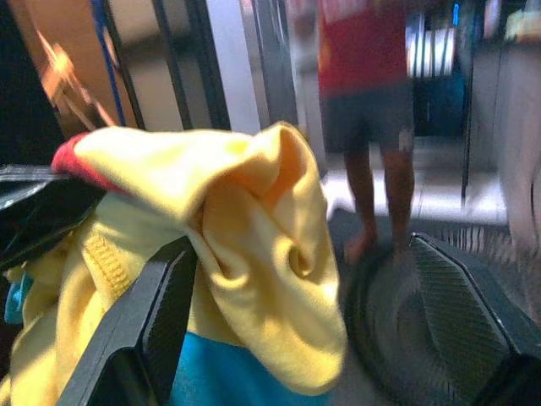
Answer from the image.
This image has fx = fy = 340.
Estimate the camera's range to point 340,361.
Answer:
Maybe 10.5cm.
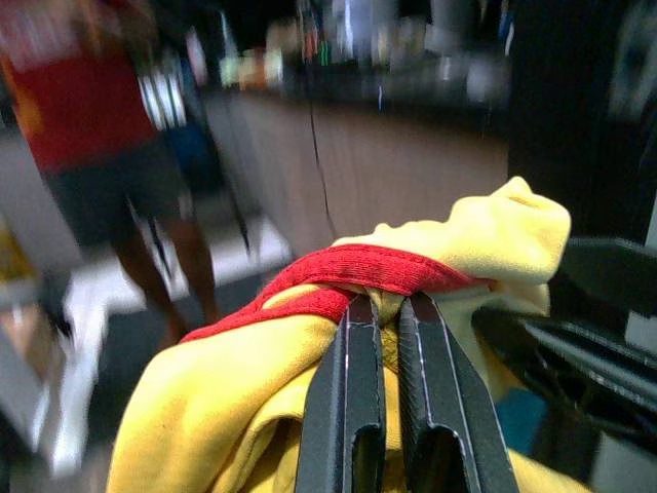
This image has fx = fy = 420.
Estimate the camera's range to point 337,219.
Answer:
Maybe 114.7cm.
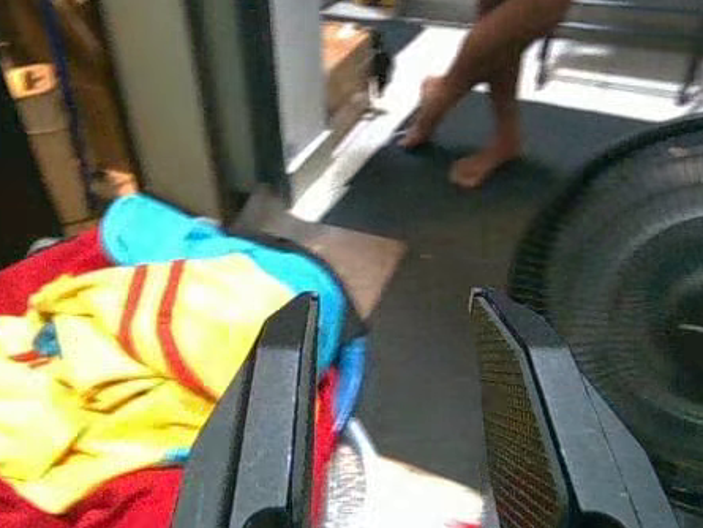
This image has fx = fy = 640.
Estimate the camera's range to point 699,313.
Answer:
Maybe 49.6cm.
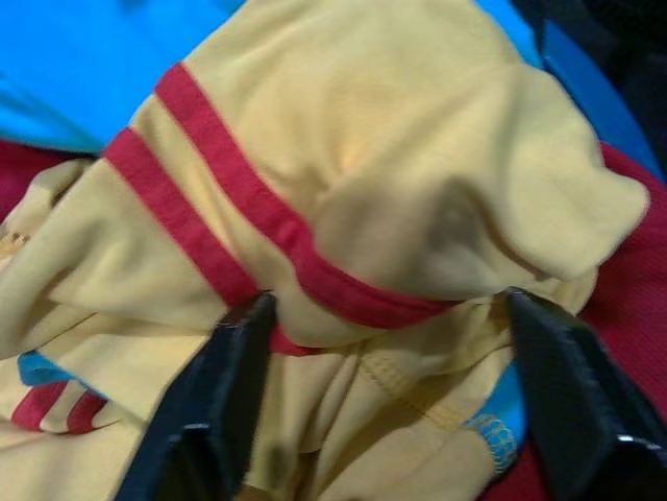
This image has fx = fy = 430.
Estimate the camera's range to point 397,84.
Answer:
Maybe 9.8cm.
